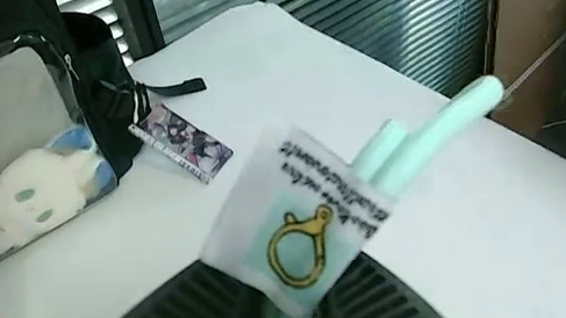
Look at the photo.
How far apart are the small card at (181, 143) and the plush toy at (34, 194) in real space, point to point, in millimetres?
approx. 144 millimetres

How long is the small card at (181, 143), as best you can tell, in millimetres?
approx. 96 millimetres

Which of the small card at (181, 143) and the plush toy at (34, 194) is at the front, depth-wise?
the plush toy

